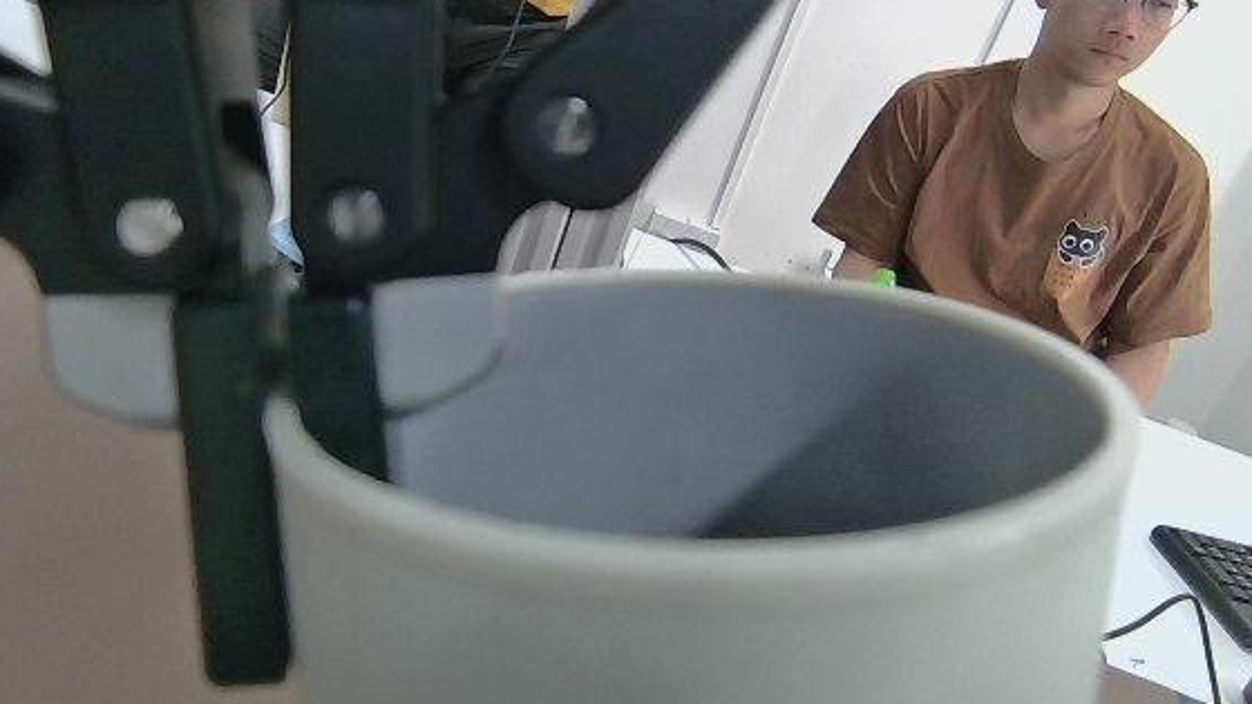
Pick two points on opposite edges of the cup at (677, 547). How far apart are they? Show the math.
True size: about 7.1 cm
Edges: (285, 547), (1112, 547)
Size in pixels = 1112 - 285 = 827 px
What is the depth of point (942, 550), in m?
0.074
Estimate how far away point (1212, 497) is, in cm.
107.3
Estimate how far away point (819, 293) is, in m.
0.142
